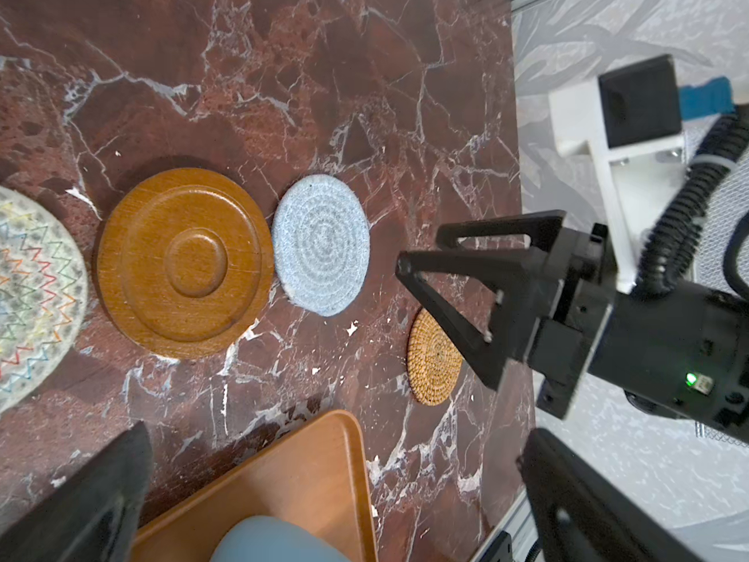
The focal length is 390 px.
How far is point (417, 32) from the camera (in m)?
0.430
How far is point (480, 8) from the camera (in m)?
0.538
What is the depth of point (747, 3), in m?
0.480
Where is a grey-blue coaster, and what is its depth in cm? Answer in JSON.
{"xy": [319, 228], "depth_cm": 31.3}
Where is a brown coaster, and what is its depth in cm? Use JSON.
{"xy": [185, 243], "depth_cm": 23.9}
